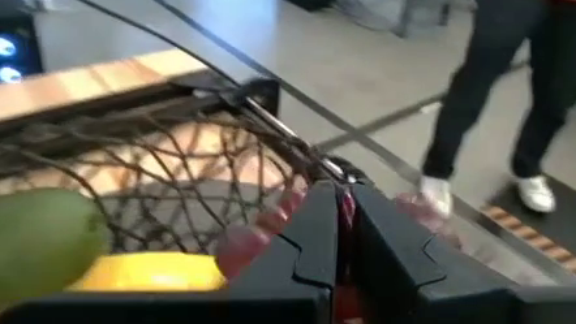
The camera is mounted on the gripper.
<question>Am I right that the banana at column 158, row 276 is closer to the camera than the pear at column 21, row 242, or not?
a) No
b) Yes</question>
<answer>a</answer>
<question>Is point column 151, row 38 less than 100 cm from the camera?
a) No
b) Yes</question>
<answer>a</answer>
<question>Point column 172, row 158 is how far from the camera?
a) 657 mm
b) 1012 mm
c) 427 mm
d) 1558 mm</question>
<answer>c</answer>
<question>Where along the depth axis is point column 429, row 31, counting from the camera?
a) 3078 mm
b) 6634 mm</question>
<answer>a</answer>
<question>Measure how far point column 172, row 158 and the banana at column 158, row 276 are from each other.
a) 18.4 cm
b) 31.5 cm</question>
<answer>a</answer>
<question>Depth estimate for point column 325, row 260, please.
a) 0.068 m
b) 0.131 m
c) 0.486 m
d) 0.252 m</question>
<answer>a</answer>
